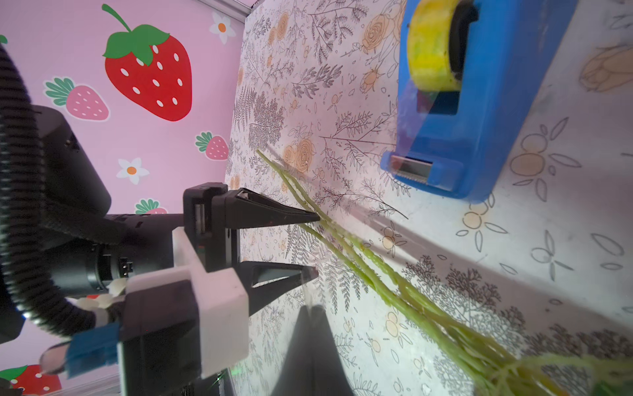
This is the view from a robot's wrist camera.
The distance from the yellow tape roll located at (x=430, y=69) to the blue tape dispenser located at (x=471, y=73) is 2 cm.
